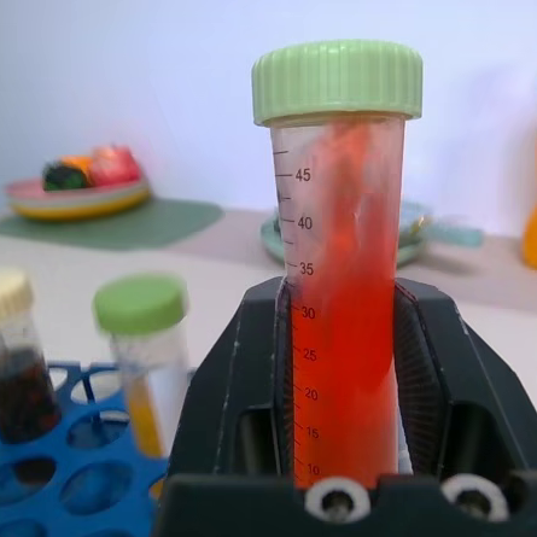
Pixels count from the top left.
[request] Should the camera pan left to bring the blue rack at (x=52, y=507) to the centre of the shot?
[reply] yes
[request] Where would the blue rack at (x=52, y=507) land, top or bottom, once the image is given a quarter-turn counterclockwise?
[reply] bottom
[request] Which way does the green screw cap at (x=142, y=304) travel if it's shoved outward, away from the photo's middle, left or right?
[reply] left
